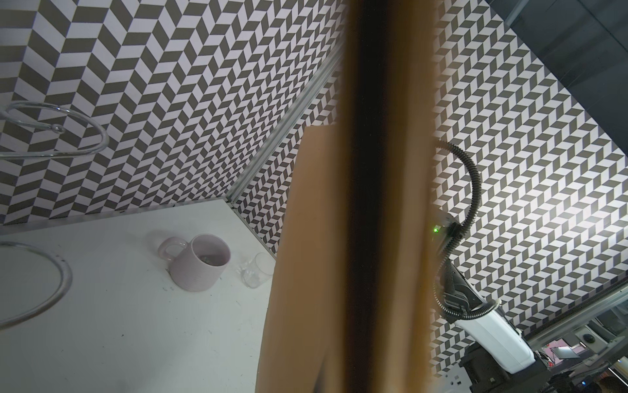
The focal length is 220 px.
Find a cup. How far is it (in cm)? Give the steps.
Position in the image: (199, 264)
Endpoints: (192, 239), (198, 291)
Span in pixels = sqrt((198 - 192)^2 + (291 - 239)^2) = 52 px
True span: about 11.3 cm
Distance from the camera = focal length * true span / span in pixels = 220 * 11.3 / 52 = 47.8 cm
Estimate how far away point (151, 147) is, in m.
0.448
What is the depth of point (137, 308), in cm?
41.3
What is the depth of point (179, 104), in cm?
42.6
